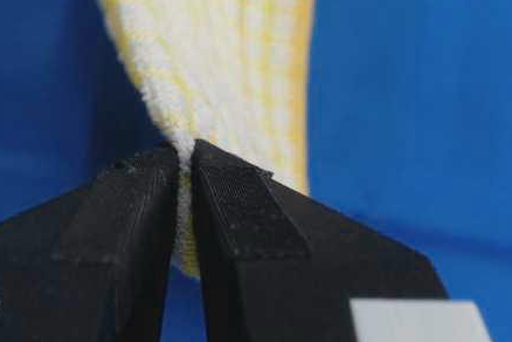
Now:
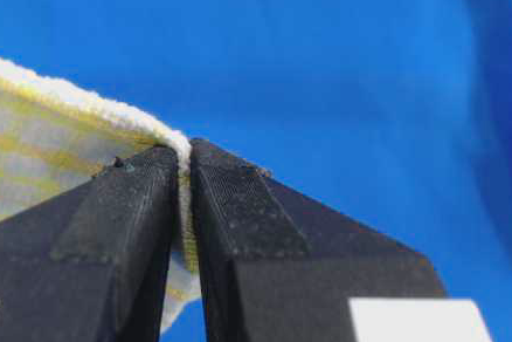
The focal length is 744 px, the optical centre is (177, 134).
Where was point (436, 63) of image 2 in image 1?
out of view
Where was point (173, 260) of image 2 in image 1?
moved
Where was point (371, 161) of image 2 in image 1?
out of view
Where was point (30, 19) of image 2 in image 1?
out of view
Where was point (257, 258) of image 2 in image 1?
on the gripper
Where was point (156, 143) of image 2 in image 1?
moved
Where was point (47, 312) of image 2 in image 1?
on the gripper
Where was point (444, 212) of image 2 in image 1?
out of view
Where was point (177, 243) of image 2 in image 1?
moved
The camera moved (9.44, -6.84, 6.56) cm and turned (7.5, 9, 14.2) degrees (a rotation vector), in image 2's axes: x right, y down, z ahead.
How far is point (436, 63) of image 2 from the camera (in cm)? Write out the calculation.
In image 1: out of view, so can't triangulate
Estimated depth ~ 35.4 cm
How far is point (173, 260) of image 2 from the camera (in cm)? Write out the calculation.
In image 1: it moved, so can't triangulate
Estimated depth ~ 15.6 cm
